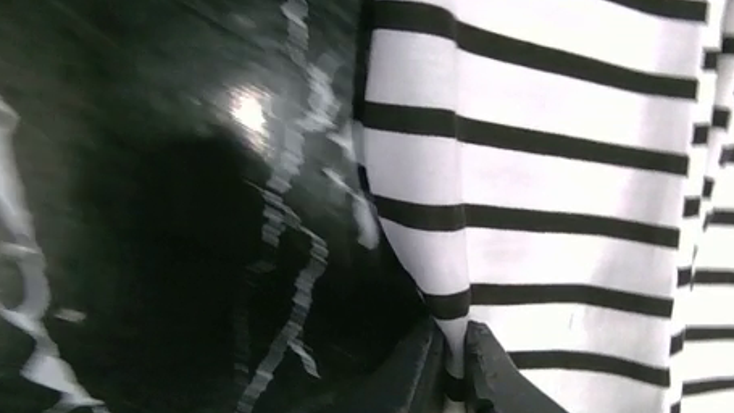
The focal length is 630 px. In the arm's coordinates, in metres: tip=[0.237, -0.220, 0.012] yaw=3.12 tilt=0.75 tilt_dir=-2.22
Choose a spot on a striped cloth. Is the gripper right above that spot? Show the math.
Striped cloth: at (610, 44)
Spot straight below the gripper: (449, 340)
Error right in the image ≈ 0.044 m
Error up in the image ≈ 0.068 m
Image right, in the arm's axes = (cos(yaw), sin(yaw)) = (cos(3.12), sin(3.12)) = (-1.000, 0.022)
Image up, in the arm's axes = (-sin(yaw), cos(yaw)) = (-0.022, -1.000)
Move = error right × image right + error up × image up = 0.044 × (-1.000, 0.022) + 0.068 × (-0.022, -1.000) = (-0.045, -0.067) m
Goal = tip + move = (0.237, -0.220) + (-0.045, -0.067) = (0.192, -0.287) m
Length of the move = √((-0.045)² + (-0.067)²) = 0.081 m
Lined up (within 0.02 m)? 0.081 ≥ 0.02, so no
